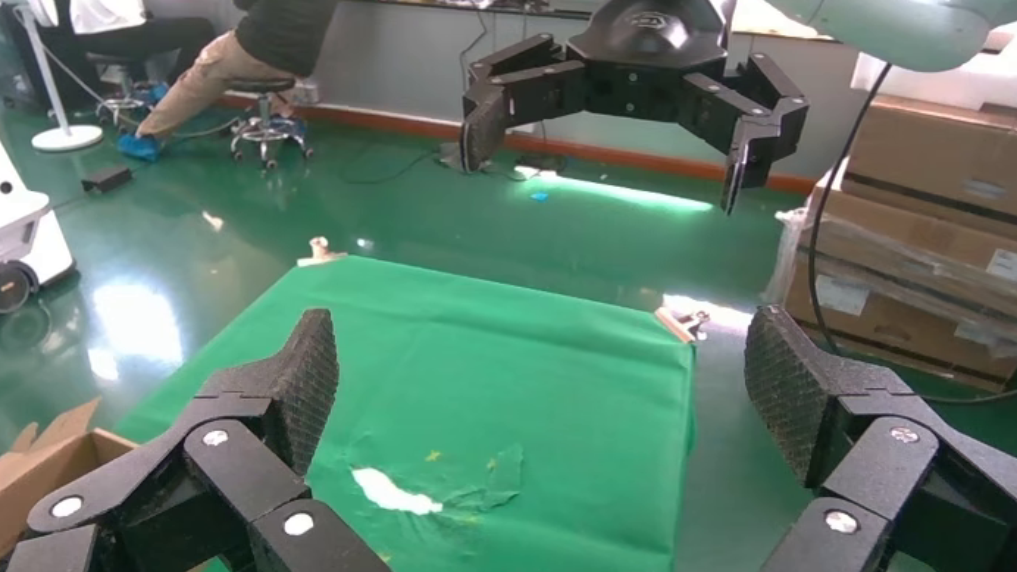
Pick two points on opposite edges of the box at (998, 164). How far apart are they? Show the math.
True size ≈ 30.9 cm
Opposite edges: (981, 229), (1014, 110)
Size in the image = √((1014 − 981)² + (229 − 110)²) = 123 px
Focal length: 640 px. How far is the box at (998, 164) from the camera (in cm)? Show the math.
Distance = focal length × true size / size in the image = 640 × 30.9 / 123 = 160.8 cm
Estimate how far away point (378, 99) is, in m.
3.732
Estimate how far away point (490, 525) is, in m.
0.599
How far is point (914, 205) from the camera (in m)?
1.736
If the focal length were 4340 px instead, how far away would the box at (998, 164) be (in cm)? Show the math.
Distance = focal length × true size / size in the image = 4340 × 30.9 / 123 = 1090.3 cm
